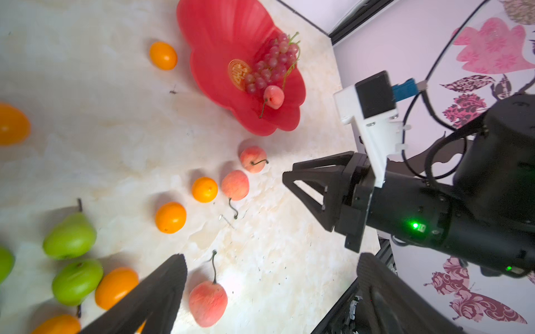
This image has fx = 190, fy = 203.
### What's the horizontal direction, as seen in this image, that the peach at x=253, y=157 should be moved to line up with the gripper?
right

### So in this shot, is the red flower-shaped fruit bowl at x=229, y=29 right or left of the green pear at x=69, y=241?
right

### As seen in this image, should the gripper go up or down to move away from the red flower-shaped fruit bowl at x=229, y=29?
down

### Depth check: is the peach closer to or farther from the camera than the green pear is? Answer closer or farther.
farther

